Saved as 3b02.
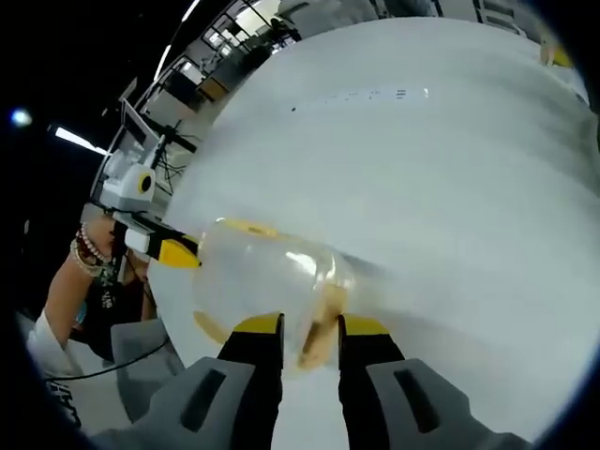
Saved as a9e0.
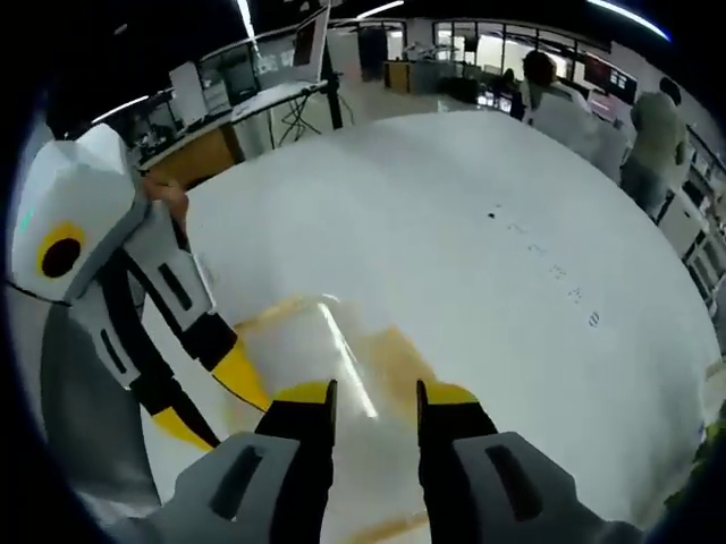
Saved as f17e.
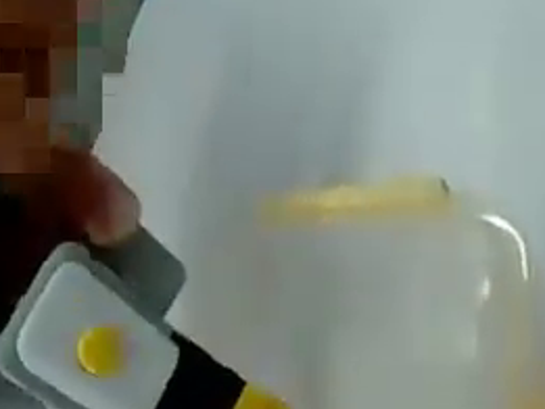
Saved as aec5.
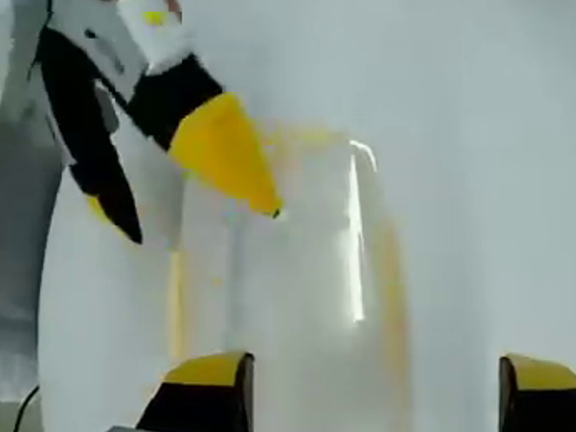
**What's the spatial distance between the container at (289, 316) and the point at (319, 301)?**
0.9 in

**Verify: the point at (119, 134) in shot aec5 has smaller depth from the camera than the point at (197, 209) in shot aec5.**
No

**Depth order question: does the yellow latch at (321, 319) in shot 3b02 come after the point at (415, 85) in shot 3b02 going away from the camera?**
No

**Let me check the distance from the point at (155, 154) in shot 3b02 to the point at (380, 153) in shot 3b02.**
28.2 in

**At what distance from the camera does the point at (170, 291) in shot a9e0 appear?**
3.3 in

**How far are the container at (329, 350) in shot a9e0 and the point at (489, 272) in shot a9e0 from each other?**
7.9 in

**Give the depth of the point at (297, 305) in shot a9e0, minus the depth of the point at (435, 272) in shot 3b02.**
4.4 in

